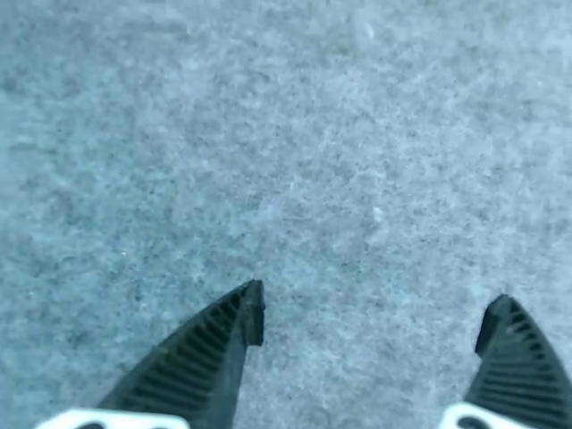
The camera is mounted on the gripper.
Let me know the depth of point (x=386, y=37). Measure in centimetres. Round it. 15
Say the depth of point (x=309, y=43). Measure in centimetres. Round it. 15
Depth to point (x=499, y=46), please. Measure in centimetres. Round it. 16
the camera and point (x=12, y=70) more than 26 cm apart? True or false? false
